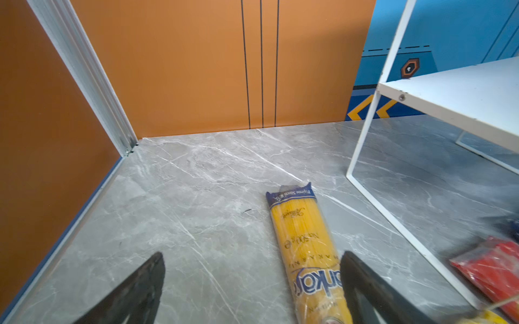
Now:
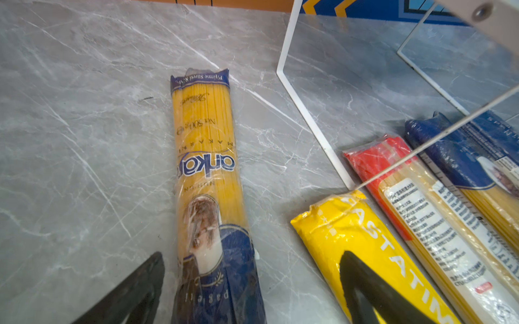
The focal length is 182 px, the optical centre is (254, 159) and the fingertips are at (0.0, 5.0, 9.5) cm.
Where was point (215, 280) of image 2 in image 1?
out of view
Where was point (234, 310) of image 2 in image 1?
out of view
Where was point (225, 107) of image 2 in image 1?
[320, 220]
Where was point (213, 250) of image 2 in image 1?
out of view
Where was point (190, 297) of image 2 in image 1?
out of view
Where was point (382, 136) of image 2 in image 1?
[487, 238]
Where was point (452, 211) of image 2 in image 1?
out of view
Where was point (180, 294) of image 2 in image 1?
out of view
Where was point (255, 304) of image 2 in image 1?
out of view
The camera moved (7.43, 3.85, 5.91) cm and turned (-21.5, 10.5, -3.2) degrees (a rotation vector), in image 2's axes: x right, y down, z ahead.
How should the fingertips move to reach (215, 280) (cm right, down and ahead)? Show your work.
Match in image 1: out of view, so can't triangulate
Estimated depth ≈ 12.9 cm
Right of the camera ≈ -2.8 cm
Down from the camera ≈ 8.1 cm
From the fingertips = (right, down, depth) − fingertips = (-2.8, 8.1, 12.9) − (0.0, 5.0, 9.5) = (-2.8, 3.1, 3.4) cm
Between the fingers? no
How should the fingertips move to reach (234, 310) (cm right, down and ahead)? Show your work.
Match in image 1: out of view, so can't triangulate
Estimated depth ≈ 12.1 cm
Right of the camera ≈ -1.3 cm
Down from the camera ≈ 9.4 cm
From the fingertips = (right, down, depth) − fingertips = (-1.3, 9.4, 12.1) − (0.0, 5.0, 9.5) = (-1.3, 4.4, 2.6) cm
Between the fingers? no
